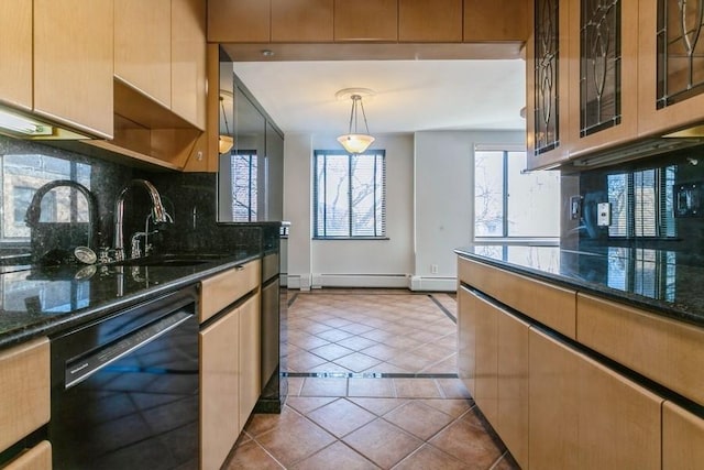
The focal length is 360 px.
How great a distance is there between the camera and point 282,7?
2.01 metres

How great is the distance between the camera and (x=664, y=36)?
1.12 meters

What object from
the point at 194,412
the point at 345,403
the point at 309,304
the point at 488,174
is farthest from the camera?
the point at 488,174

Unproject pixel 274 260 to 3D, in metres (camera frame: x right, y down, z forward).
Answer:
(-0.49, 0.16, 2.30)

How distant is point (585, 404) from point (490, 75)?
3264 mm

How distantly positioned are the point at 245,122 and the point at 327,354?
2.12 meters

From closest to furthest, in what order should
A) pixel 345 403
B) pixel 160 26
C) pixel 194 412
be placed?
1. pixel 194 412
2. pixel 160 26
3. pixel 345 403

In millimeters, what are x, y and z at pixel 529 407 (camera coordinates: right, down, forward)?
(649, 631, 1329)

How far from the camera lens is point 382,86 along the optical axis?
3.77 metres

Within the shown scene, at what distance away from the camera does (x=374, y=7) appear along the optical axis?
2014mm

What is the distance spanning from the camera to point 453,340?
3.35 m

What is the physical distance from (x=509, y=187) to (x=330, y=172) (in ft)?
9.49

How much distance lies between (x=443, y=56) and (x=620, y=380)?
2.00m

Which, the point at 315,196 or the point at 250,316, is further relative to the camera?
the point at 315,196

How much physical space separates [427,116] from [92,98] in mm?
4242

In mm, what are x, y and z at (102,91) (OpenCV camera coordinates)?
(-850, -488, 1241)

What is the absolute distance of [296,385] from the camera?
7.90 feet

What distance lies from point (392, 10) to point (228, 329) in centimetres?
187

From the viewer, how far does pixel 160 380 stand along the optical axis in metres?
1.02

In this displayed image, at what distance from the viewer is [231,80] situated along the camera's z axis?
232cm

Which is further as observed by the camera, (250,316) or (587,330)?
(250,316)

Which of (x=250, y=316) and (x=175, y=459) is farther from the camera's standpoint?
(x=250, y=316)

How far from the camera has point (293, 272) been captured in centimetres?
589
